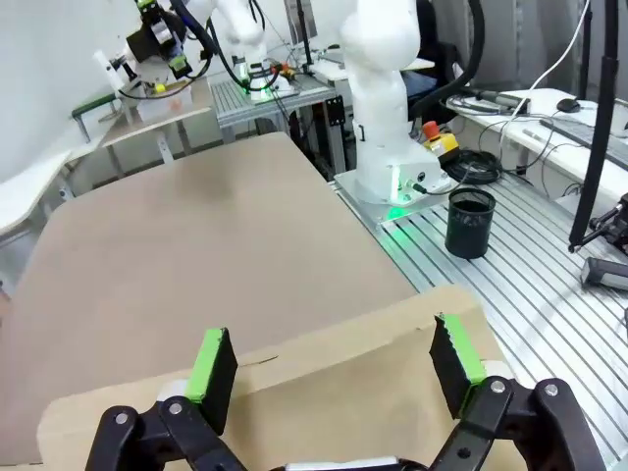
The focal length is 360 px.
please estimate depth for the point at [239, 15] 1.51 m
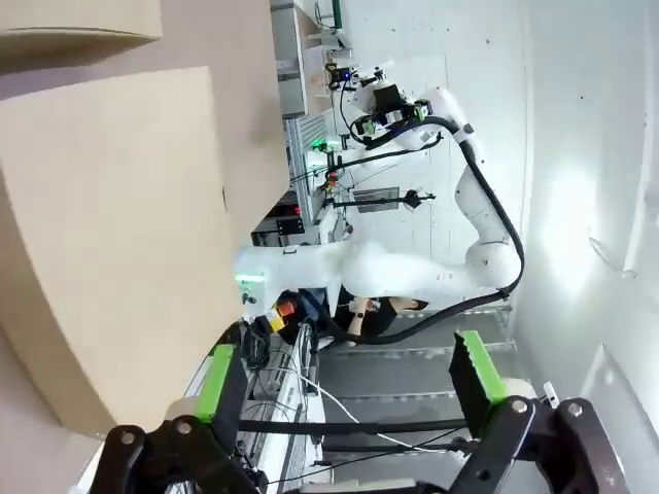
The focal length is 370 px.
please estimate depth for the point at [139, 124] 0.24 m
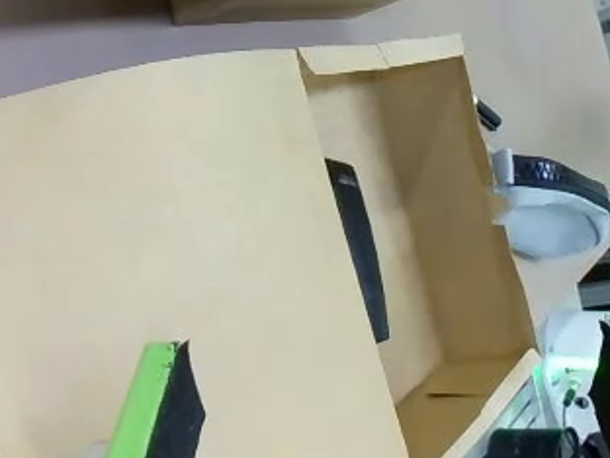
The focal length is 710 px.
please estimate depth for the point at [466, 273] 0.52 m
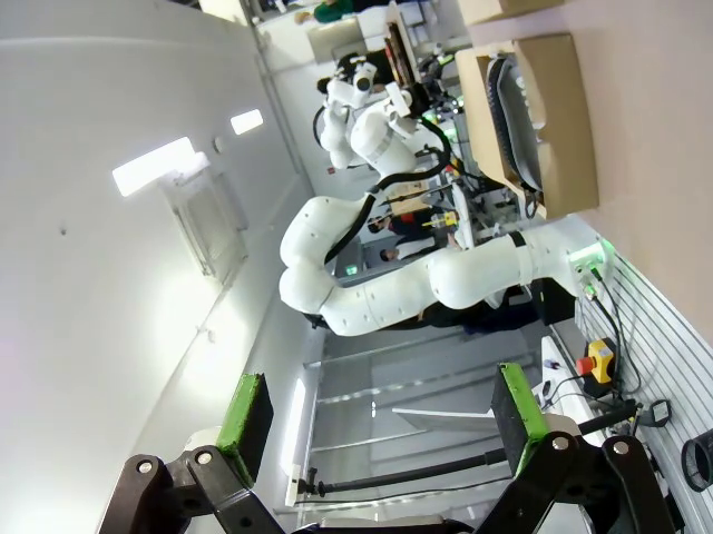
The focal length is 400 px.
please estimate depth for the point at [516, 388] 0.12 m
